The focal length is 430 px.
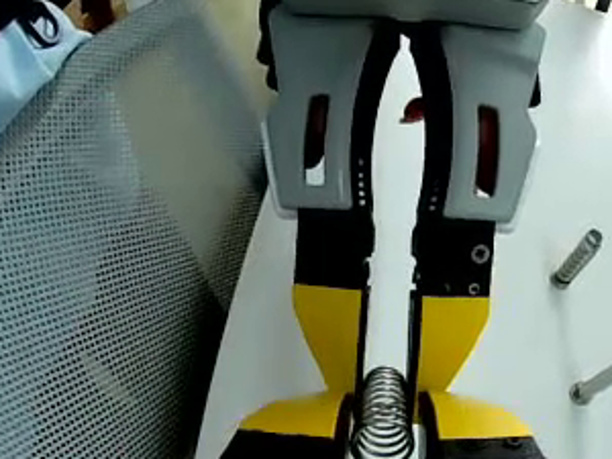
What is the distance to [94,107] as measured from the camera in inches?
9.51

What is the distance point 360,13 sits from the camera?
11.2cm

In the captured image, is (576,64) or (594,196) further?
(576,64)

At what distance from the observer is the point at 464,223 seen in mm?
117

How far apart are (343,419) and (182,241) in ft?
0.74

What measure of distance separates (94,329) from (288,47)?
197mm

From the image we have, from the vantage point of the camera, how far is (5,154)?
191 mm

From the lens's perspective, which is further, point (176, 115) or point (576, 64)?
point (576, 64)

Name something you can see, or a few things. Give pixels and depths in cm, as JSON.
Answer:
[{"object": "coil", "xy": [382, 419], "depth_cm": 11.0}]

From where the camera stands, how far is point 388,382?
0.13 m

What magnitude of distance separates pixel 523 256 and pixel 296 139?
0.24m

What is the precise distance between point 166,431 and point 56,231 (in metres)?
0.14

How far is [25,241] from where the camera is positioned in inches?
7.92

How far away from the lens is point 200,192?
0.32 meters

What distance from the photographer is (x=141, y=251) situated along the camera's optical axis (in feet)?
0.88

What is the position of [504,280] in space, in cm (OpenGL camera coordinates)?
(14.0, -3.9, -28.5)

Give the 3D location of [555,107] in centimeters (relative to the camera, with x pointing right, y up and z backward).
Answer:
(27.3, 13.3, -40.7)

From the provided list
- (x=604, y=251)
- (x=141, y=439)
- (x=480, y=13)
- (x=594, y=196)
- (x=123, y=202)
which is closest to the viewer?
(x=480, y=13)
